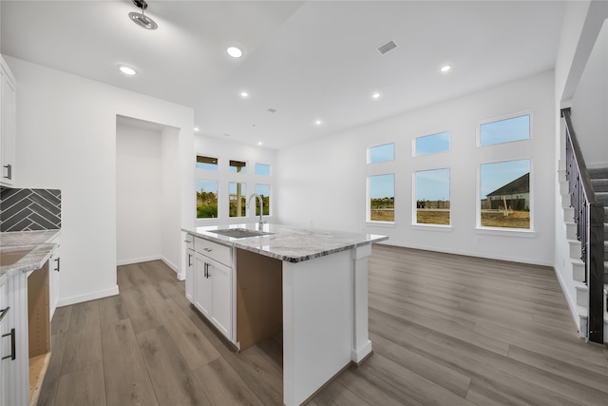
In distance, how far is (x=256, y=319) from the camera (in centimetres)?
192

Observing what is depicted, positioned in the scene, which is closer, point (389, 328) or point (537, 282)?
point (389, 328)

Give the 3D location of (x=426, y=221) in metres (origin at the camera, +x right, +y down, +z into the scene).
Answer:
(2.92, 0.43, 5.39)

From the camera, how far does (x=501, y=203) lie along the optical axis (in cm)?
449

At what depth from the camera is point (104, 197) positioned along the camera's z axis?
3.00 meters

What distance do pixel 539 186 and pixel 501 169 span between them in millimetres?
655

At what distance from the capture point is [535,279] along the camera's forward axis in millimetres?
3312

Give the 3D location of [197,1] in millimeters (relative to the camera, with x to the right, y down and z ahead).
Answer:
(-890, -1677, 1875)

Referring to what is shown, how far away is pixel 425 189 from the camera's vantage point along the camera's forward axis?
5.45 meters

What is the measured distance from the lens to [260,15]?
6.63 feet

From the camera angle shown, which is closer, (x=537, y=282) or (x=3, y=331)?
(x=3, y=331)

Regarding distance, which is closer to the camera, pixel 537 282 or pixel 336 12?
pixel 336 12

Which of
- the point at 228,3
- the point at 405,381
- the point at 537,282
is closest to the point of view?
the point at 405,381

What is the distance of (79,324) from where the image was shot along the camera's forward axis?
2266mm

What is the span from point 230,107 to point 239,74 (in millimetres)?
1518

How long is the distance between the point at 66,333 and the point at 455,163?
6522 millimetres

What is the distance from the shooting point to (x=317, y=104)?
5133 millimetres

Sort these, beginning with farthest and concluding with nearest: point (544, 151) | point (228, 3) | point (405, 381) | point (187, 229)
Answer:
point (544, 151) → point (187, 229) → point (228, 3) → point (405, 381)

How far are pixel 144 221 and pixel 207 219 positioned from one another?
9.53 feet

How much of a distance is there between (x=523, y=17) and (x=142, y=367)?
17.4 ft

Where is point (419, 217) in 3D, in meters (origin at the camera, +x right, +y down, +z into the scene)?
(2.83, 0.35, 5.52)

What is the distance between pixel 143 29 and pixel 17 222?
2.47 m

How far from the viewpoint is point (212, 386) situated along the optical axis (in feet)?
4.82
